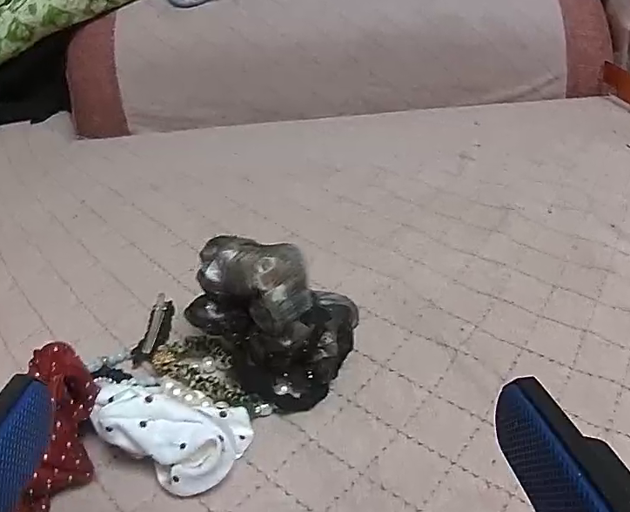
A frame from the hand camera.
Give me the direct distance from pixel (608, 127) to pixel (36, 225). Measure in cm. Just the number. 66.0
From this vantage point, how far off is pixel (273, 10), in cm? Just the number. 64.9
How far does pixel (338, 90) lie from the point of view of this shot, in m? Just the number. 0.680
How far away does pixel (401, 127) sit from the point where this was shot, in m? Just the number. 0.610
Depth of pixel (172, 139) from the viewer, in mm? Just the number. 637
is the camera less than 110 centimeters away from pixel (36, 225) Yes.
